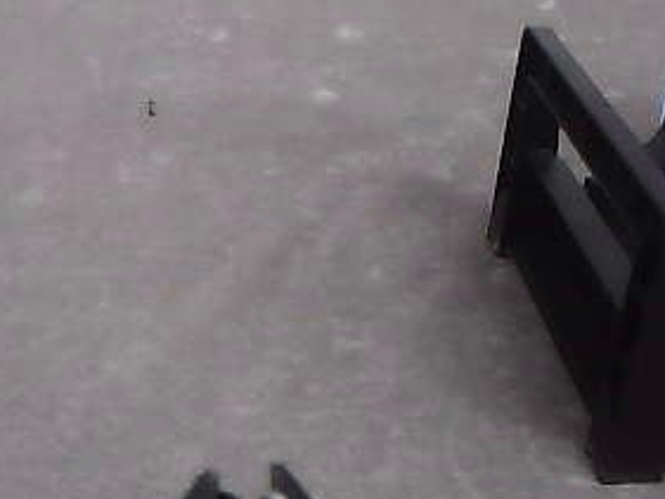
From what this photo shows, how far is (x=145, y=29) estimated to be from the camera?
56.7cm

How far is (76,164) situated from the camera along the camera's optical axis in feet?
1.458

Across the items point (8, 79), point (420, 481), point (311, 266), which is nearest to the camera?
point (420, 481)

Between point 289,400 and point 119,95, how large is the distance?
0.746ft

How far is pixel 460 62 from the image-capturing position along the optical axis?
54.4cm

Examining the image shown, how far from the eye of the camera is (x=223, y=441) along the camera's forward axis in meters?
0.312

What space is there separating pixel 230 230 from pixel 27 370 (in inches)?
4.11

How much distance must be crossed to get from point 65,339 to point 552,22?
0.355 meters

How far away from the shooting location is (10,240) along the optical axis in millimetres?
394

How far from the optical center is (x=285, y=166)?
1.477 feet

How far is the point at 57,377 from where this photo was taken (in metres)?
0.331

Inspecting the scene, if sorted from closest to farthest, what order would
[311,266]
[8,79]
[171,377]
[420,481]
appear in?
[420,481] < [171,377] < [311,266] < [8,79]

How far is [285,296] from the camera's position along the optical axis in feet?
1.229

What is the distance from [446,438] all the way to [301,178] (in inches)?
6.17

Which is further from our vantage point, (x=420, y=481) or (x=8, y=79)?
(x=8, y=79)

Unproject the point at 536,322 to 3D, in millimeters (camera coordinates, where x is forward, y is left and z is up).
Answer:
(369, -68, -25)

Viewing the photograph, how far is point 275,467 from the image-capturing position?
0.299 m

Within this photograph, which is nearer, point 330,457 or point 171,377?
point 330,457

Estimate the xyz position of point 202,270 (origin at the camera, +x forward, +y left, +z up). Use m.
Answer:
(0.384, 0.047, -0.008)

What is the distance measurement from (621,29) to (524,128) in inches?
9.26

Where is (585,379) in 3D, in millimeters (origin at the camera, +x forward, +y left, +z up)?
(327, -75, -39)

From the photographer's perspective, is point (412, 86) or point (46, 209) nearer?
point (46, 209)

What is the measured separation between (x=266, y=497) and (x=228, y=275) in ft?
0.889
